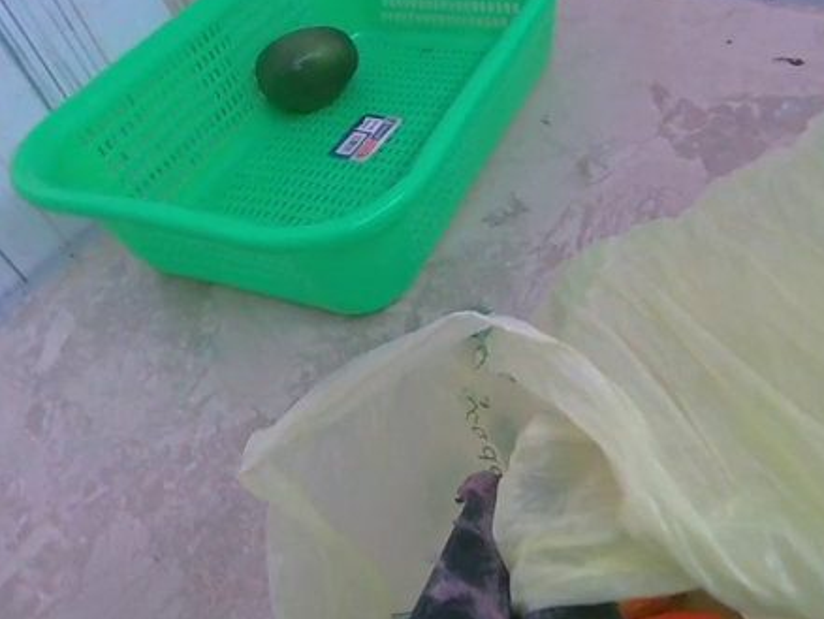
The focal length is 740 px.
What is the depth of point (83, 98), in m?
0.459
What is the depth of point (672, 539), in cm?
5.8
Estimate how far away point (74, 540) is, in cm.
34.6
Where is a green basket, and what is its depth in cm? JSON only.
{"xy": [228, 189], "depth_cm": 52.8}
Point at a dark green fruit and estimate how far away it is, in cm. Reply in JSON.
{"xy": [307, 66], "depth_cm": 54.9}
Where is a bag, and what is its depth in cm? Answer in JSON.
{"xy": [817, 396], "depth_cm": 6.8}
